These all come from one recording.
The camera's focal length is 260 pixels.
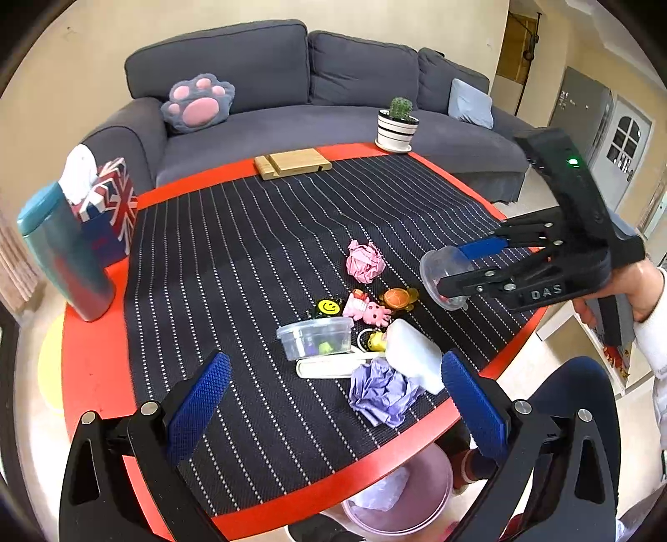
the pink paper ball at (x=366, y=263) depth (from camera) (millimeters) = 250
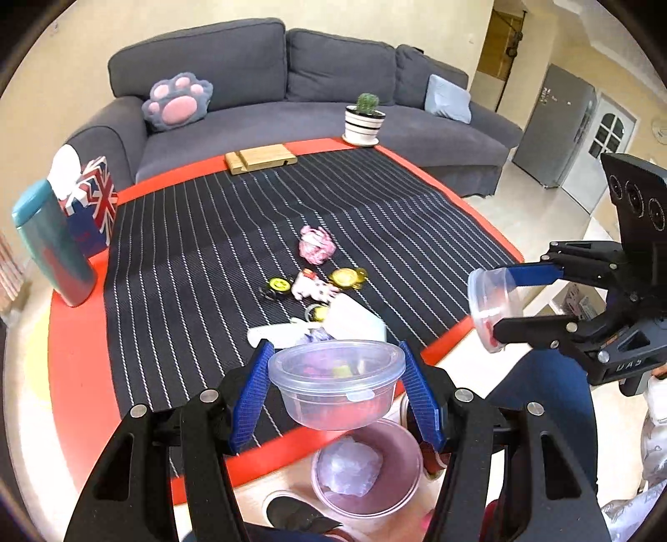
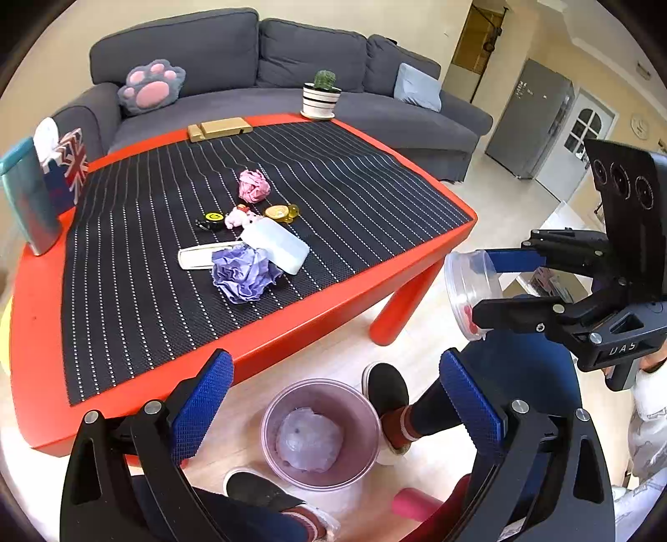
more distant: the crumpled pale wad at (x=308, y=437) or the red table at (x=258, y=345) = crumpled pale wad
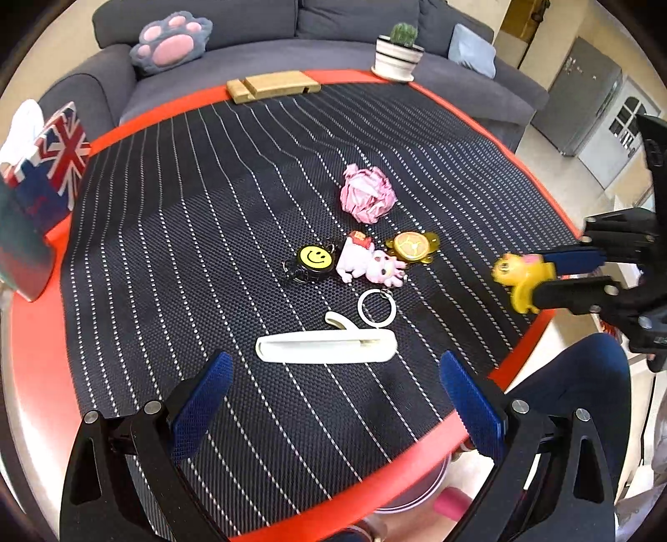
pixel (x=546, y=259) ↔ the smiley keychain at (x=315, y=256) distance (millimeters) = 140
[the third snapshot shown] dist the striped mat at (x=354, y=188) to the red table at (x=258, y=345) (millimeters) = 267
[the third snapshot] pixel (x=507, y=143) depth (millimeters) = 2458
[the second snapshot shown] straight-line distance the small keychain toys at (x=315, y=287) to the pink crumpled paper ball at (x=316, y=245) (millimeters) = 48
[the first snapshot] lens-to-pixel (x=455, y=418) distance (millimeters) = 183
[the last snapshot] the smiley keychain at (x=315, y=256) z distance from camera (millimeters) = 157
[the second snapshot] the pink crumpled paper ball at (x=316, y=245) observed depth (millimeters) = 272
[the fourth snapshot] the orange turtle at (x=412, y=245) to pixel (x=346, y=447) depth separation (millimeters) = 56
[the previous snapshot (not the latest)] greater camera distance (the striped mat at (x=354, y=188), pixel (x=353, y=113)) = pixel (x=353, y=113)
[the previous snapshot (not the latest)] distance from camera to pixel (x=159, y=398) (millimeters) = 140
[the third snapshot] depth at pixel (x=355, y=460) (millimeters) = 413
